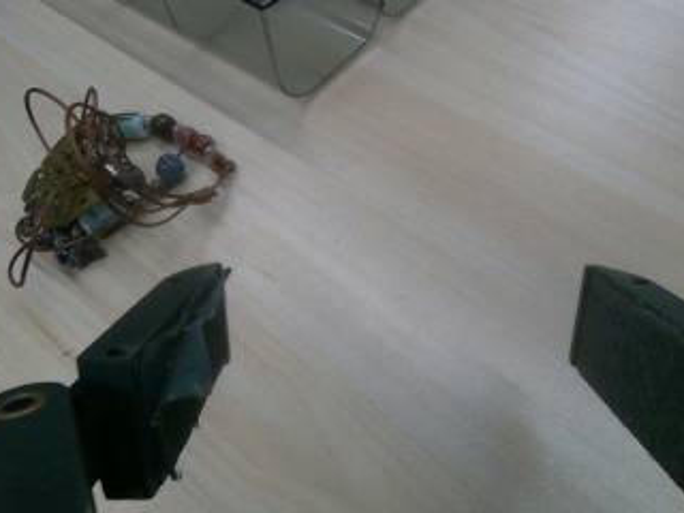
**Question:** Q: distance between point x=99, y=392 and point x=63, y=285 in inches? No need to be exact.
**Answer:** 4 inches.

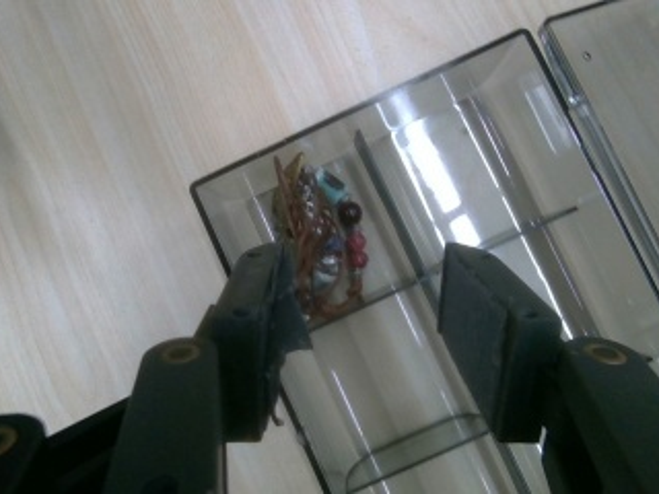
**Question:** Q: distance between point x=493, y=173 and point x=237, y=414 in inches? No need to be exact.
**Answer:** 6 inches.

